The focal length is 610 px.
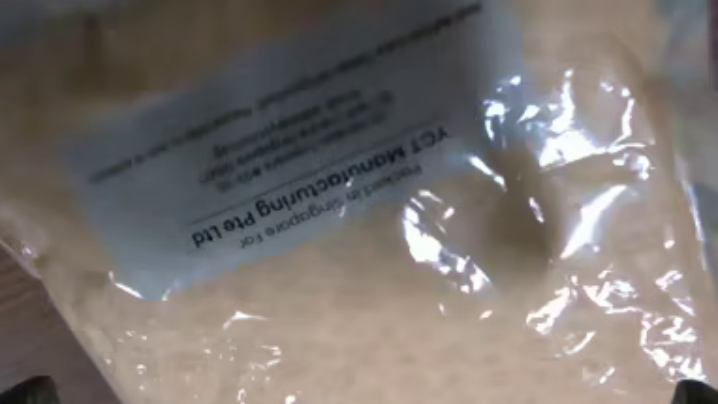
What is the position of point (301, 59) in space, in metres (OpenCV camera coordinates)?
(-0.009, -0.023, 0.096)

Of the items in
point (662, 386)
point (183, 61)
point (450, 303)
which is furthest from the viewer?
point (662, 386)

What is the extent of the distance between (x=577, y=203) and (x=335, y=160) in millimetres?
47

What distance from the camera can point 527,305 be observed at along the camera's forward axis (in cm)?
12.5

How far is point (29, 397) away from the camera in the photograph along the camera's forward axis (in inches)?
3.40

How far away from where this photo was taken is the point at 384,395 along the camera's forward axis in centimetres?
13.4

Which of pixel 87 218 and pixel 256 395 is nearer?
pixel 87 218

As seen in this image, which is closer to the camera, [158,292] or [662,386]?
[158,292]

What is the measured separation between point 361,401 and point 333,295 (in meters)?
0.031

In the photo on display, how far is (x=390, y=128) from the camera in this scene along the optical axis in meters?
0.100

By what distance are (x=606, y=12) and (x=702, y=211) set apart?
0.056 metres

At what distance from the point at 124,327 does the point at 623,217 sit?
0.099m

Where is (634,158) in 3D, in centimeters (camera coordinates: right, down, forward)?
(5.1, -0.8, 11.2)

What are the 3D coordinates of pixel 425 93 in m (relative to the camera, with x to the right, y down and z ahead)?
(0.011, -0.018, 0.098)

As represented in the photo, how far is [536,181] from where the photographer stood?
110 millimetres

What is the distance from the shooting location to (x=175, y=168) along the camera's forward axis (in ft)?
0.336

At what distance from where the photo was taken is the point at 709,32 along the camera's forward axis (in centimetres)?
11.5

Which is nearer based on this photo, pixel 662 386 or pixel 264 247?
pixel 264 247

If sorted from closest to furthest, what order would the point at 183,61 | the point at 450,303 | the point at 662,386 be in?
1. the point at 183,61
2. the point at 450,303
3. the point at 662,386

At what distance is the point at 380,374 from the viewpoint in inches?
5.13

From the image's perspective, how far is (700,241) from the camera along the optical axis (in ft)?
0.441

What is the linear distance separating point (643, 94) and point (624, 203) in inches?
0.82

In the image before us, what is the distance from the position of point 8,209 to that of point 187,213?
37mm
